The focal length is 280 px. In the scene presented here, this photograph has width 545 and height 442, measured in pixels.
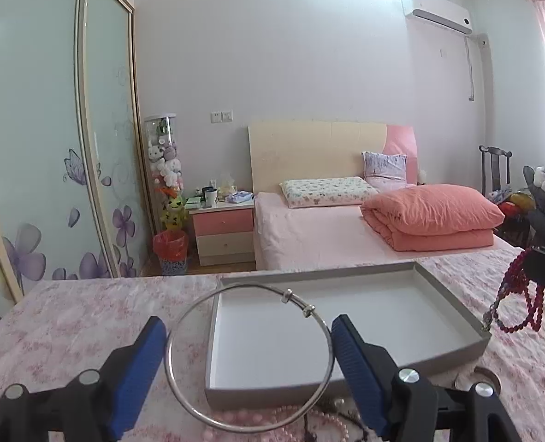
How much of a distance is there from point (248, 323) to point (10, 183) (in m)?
1.00

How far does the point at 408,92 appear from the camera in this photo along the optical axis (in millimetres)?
2183

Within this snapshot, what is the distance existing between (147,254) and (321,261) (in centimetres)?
150.1

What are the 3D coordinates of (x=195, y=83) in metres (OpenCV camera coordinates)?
(-0.578, -1.104, 1.991)

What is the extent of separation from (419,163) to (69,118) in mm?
2710

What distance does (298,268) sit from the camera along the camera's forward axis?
3.653 ft

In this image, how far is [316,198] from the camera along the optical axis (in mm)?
1842

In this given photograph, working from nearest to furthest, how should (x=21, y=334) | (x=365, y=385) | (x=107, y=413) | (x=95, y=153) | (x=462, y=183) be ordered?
(x=107, y=413)
(x=365, y=385)
(x=21, y=334)
(x=95, y=153)
(x=462, y=183)

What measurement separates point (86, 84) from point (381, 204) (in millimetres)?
1691

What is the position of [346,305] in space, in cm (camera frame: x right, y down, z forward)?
(10.4, 11.5, 37.4)

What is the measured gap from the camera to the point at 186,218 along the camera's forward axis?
2.06m

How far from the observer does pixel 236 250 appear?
80.83 inches

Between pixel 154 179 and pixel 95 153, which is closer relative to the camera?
pixel 95 153

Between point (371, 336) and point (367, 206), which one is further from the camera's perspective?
point (367, 206)

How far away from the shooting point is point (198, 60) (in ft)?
6.35

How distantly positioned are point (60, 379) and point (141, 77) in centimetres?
231.0

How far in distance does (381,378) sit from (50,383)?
358 mm

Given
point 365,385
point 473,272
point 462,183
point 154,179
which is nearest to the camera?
point 365,385

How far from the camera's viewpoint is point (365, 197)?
6.153ft

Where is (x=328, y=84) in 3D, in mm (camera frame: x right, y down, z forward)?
(468, -1126, 2108)

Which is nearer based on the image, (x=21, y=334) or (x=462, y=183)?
(x=21, y=334)

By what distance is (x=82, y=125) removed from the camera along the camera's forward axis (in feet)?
3.91

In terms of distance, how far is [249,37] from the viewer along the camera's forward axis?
6.325 feet
